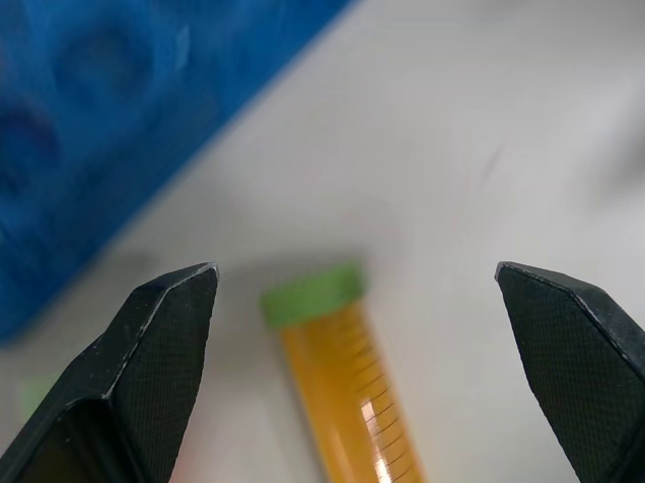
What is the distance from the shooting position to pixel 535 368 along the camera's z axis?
0.275 feet

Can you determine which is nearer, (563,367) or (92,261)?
(563,367)

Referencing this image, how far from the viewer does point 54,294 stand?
0.460 ft

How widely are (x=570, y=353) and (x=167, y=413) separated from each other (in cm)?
7.2

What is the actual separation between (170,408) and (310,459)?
0.260 ft

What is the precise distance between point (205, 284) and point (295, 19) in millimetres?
109

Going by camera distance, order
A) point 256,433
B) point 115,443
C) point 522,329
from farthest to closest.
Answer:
point 256,433 > point 522,329 > point 115,443

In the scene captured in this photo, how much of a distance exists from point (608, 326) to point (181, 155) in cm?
13.7

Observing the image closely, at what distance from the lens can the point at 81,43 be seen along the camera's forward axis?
0.367 feet

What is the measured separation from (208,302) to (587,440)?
0.079 meters

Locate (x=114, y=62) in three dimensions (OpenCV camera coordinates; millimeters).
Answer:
(-60, -52, 115)

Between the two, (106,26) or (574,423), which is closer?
(574,423)

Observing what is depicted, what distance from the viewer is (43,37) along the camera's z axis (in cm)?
11.0

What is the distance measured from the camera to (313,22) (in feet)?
0.497

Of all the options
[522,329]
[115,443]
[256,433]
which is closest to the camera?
[115,443]

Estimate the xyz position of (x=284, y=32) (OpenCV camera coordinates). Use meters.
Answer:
(-0.014, -0.077, 0.147)

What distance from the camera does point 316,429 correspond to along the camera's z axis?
0.121 metres

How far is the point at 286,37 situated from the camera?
14.9 centimetres

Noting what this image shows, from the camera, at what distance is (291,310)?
0.363 ft

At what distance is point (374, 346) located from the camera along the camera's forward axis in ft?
0.428

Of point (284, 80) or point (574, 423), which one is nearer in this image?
point (574, 423)

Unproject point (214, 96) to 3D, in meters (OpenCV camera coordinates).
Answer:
(-0.039, -0.052, 0.143)

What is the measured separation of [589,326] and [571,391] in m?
0.014
